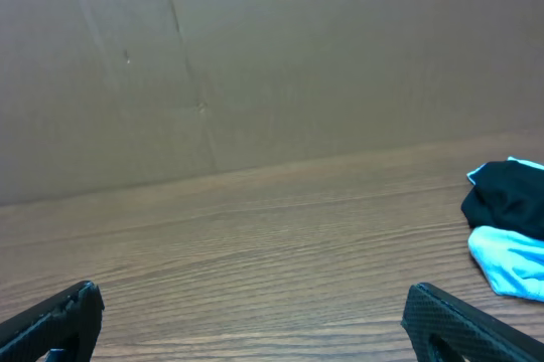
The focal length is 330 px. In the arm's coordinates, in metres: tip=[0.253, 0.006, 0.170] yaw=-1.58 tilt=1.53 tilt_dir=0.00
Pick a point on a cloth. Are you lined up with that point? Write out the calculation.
Cloth: pixel (519, 259)
Where the gripper would land, going straight down: below the picture
Gap right in the picture ≈ 0.215 m
Gap up in the picture ≈ 0.161 m
Picture right, in the arm's axes = (cos(yaw), sin(yaw)) = (cos(-1.58), sin(-1.58)) = (-0.009, -1.000)
Picture up, in the arm's axes = (-sin(yaw), cos(yaw)) = (1.000, -0.009)
Move = gap right * picture right + gap up * picture up = 0.215 * (-0.009, -1.000) + 0.161 * (1.000, -0.009) = (0.159, -0.216) m
New position = tip + move = (0.253, 0.006) + (0.159, -0.216) = (0.412, -0.210) m
Length of the move = sqrt(0.159^2 + (-0.216)^2) = 0.268 m
Lined up (within 0.02 m)? 0.268 >= 0.02, so no
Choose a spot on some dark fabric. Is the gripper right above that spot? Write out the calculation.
Dark fabric: pixel (521, 200)
Where the gripper would land, going straight down: below the picture
Gap right in the picture ≈ 0.258 m
Gap up in the picture ≈ 0.225 m
Picture right, in the arm's axes = (cos(yaw), sin(yaw)) = (cos(-1.58), sin(-1.58)) = (-0.009, -1.000)
Picture up, in the arm's axes = (-sin(yaw), cos(yaw)) = (1.000, -0.009)
Move = gap right * picture right + gap up * picture up = 0.258 * (-0.009, -1.000) + 0.225 * (1.000, -0.009) = (0.223, -0.260) m
New position = tip + move = (0.253, 0.006) + (0.223, -0.260) = (0.476, -0.254) m
Length of the move = sqrt(0.223^2 + (-0.260)^2) = 0.343 m
Lined up (within 0.02 m)? 0.343 >= 0.02, so no
